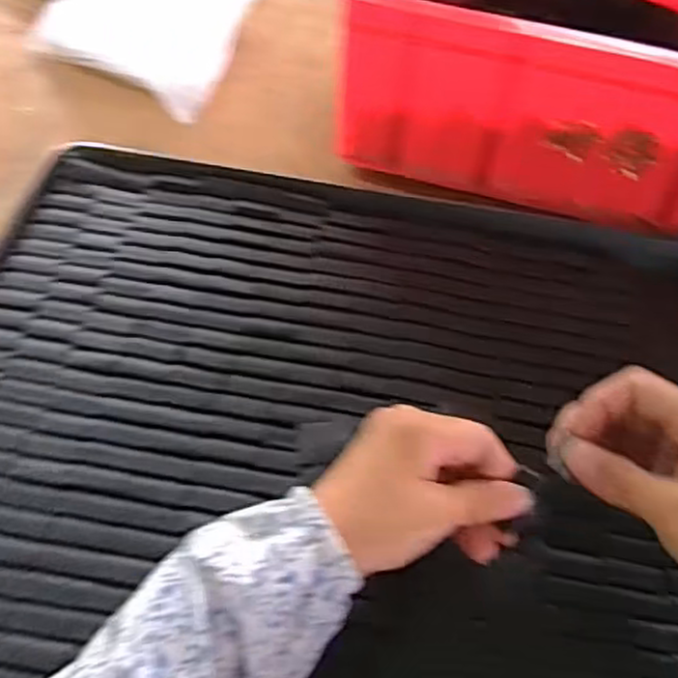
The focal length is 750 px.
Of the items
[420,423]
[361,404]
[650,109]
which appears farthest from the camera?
[650,109]

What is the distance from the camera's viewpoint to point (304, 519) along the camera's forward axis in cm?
33.7

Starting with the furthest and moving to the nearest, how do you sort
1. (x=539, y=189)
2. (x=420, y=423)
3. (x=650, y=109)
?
(x=539, y=189), (x=650, y=109), (x=420, y=423)

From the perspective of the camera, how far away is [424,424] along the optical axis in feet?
1.187

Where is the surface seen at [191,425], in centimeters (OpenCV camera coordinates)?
(-8.5, 5.0, 44.7)

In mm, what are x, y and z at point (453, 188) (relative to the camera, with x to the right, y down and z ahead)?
(91, -118, 588)

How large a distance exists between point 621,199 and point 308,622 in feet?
1.293

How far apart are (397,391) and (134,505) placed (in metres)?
0.165

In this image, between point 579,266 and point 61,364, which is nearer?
point 61,364

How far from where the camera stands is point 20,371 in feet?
1.521

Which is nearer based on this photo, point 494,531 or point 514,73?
point 494,531

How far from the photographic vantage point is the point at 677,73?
1.569 feet

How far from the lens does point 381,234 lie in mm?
554

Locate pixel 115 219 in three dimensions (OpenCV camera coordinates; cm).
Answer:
(-15.8, -8.5, 54.3)

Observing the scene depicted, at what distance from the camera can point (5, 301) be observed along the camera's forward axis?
0.494 m

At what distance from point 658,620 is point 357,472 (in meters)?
0.182

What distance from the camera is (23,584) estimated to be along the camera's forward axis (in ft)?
1.278

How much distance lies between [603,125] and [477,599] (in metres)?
0.332

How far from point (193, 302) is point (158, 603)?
0.702ft

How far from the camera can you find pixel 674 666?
37.8 centimetres

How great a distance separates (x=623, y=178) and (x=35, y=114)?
474 millimetres

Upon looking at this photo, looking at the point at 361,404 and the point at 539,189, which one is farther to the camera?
the point at 539,189

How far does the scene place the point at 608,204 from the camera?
1.833 feet
